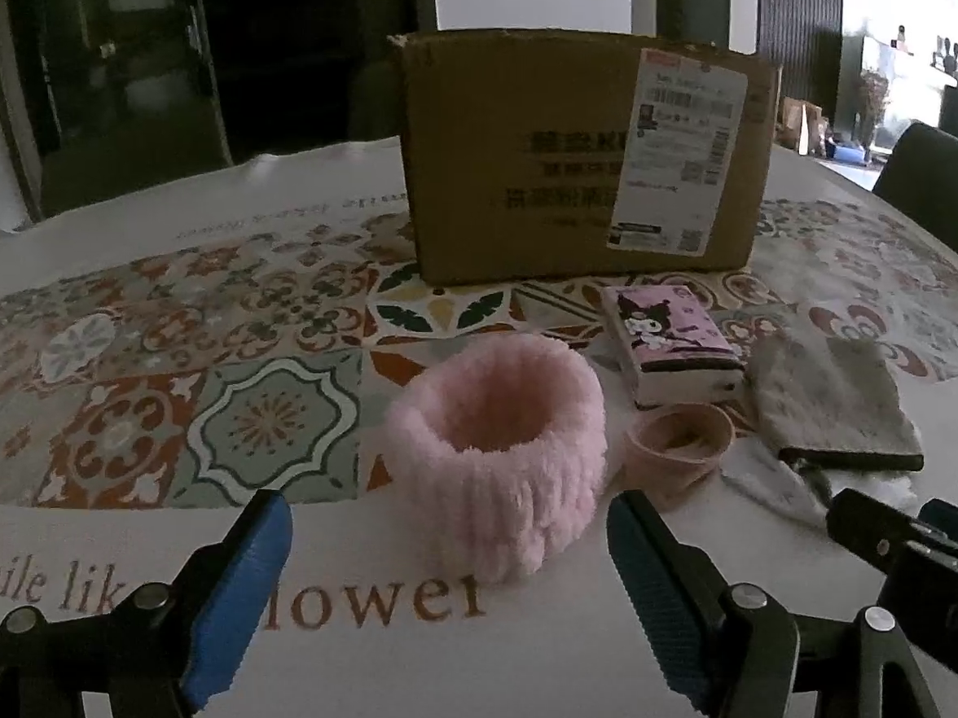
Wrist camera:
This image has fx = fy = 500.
If the aim is to nudge the pink fluffy headband so it ends up nearer the pink tissue pack, should the gripper contact the pink fluffy headband on its left or right side from the camera's perspective?
Answer:
left
If this photo were flipped horizontally, left to right, would the pink fluffy headband be on the right or left side of the pink tissue pack?
Answer:
right
Should a rope on the patterned cloth located at [203, 375] be pulled rightwards to centre it in the frame?
Answer:
yes
One statement says the patterned cloth located at [203, 375] is right of the image centre; another says it is left. Which should be accepted, the second or the first?
Answer:
the second
